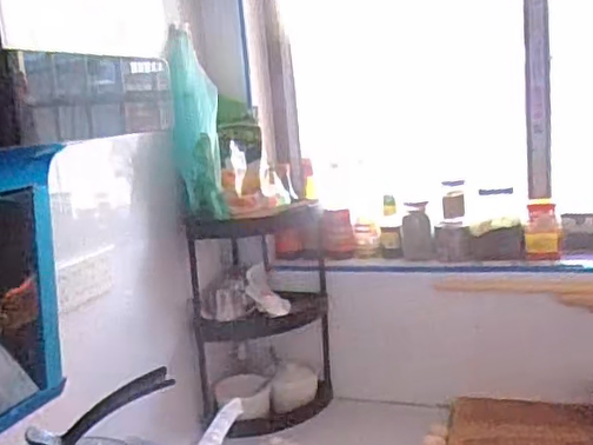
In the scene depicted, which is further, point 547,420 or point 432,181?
point 432,181

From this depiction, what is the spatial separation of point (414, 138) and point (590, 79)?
536 millimetres

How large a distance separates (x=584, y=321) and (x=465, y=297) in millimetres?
264

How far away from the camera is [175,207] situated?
1.470m

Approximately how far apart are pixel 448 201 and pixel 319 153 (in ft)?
1.177

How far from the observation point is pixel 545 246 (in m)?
1.534

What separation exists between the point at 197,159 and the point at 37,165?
507mm

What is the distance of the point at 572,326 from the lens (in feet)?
4.945

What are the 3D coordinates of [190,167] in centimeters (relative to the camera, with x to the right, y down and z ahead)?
(-22.6, -11.6, 144.9)

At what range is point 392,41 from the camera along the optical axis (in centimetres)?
167.5

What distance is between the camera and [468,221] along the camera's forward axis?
1584mm

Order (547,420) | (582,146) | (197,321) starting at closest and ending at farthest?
(547,420) < (197,321) < (582,146)

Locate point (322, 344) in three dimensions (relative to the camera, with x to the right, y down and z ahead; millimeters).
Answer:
(65, 301, 1681)

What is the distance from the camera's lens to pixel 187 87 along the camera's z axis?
4.804ft

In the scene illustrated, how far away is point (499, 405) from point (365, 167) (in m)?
0.660

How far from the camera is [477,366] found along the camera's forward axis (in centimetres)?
159.2

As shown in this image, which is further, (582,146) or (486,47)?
(582,146)

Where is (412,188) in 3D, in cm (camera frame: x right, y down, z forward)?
(28.4, -8.2, 166.2)

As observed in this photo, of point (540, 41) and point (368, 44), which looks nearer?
point (540, 41)

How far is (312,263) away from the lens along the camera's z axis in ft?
5.520

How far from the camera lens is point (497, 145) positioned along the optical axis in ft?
5.249

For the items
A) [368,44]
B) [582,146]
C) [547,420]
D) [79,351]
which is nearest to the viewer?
[79,351]

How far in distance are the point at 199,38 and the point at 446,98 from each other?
61.3cm
